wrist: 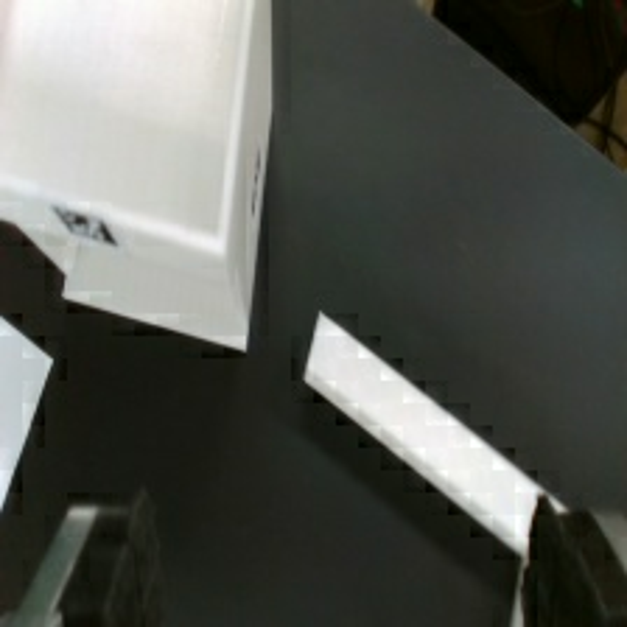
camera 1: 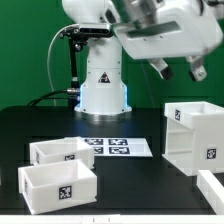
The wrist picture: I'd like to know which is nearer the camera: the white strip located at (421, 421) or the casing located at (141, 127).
The casing.
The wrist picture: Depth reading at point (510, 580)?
~10.8 in.
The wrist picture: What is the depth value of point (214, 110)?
~7.6 in.
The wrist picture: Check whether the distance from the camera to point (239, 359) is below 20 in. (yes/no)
Yes.
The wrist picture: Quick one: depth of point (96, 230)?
~6.6 in.
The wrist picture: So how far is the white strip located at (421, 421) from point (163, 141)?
~6.2 in.
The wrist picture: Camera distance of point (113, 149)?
~7.2 in.
